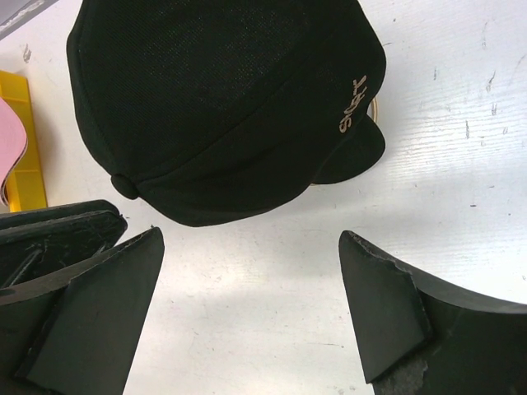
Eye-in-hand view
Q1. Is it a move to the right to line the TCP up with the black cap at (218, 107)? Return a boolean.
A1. False

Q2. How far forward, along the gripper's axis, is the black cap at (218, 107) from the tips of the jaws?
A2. The fingertips would draw level with the black cap at (218, 107) after a forward move of 3.4 cm.

